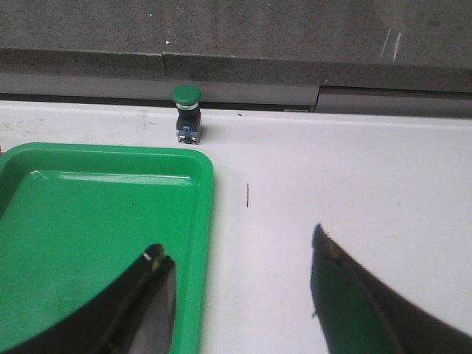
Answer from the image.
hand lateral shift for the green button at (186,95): left by 0.067 m
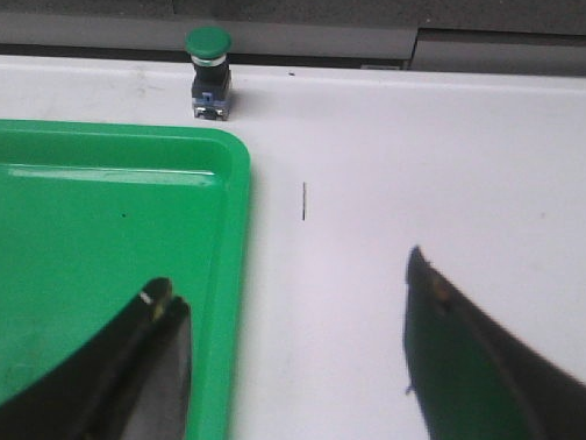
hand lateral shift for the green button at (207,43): left by 0.067 m
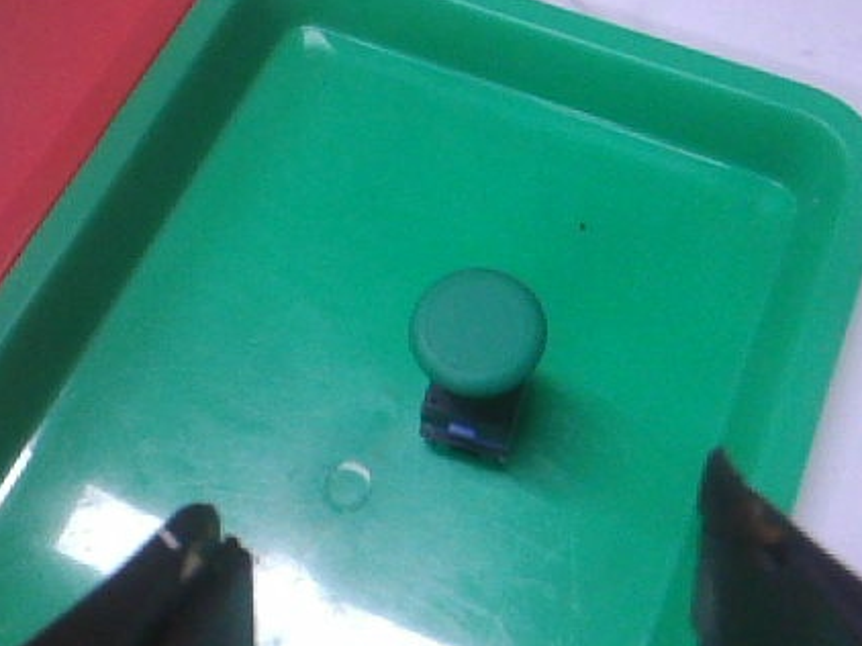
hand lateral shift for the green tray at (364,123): left by 0.038 m
